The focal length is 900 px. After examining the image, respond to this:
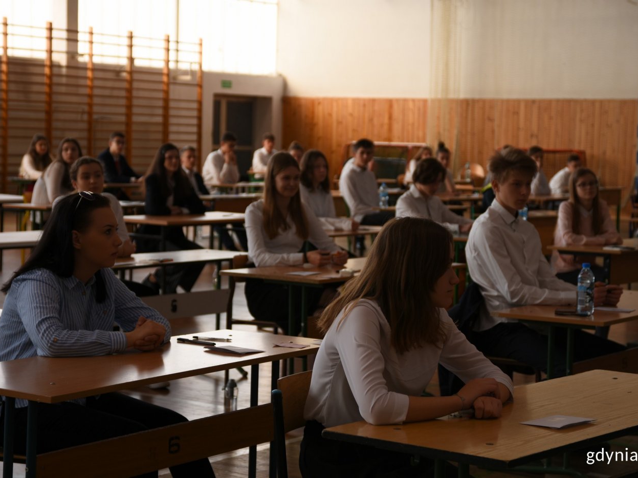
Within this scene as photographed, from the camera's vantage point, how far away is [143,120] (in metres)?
16.6

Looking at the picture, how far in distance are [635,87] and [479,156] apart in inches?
124

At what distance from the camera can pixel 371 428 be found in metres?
2.02

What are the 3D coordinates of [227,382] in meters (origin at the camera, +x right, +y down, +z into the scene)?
(-0.47, 0.75, 4.68)

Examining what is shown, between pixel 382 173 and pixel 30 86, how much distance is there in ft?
21.9

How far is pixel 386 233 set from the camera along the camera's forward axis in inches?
88.0

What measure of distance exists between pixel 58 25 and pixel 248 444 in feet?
45.5

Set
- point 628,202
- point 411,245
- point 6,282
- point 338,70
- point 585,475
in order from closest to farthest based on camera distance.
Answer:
1. point 411,245
2. point 6,282
3. point 585,475
4. point 628,202
5. point 338,70

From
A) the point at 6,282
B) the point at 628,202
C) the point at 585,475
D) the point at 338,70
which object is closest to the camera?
the point at 6,282

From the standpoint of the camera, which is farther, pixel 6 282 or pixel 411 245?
pixel 6 282

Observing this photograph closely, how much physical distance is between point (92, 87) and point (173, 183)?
8436 mm

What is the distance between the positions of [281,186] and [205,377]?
1170 millimetres

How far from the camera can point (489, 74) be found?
657 inches

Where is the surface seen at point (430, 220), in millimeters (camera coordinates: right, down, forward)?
(281, -48, 2279)

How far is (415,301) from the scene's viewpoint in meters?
2.23

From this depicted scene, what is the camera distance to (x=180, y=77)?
17.2 metres

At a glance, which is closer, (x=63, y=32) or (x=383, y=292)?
(x=383, y=292)

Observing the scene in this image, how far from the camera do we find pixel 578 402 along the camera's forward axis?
88.9 inches

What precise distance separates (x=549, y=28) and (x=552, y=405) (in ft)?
48.0

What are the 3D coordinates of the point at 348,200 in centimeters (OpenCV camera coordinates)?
(30, -40, 919)

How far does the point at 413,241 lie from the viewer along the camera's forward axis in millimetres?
2205

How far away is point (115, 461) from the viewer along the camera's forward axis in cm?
242

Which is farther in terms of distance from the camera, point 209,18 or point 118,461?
point 209,18
